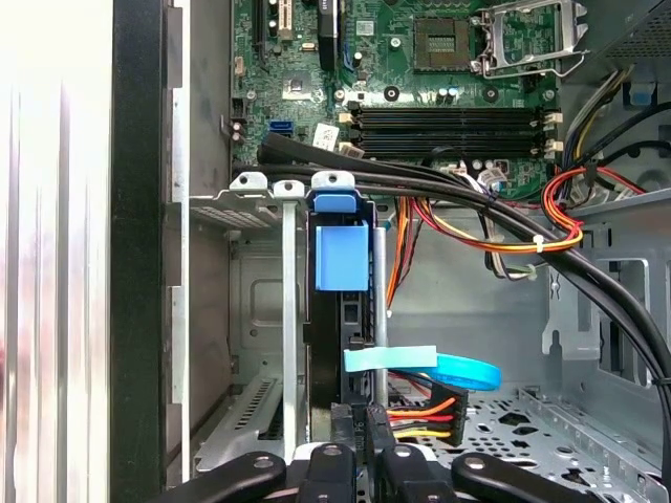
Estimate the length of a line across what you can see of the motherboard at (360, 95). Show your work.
Actual size ≈ 24.3 cm
Edges: (233, 92), (555, 101)
Apparent size = sqrt((555 - 233)^2 + (101 - 92)^2) = 322 px
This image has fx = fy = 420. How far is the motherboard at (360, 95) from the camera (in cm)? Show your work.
Depth = focal length * actual size / apparent size = 420 * 24.3 / 322 = 31.7 cm
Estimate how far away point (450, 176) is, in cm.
25.4
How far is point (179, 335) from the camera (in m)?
0.157
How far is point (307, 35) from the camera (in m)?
0.311
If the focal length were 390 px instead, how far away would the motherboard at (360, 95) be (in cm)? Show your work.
Depth = focal length * actual size / apparent size = 390 * 24.3 / 322 = 29.4 cm
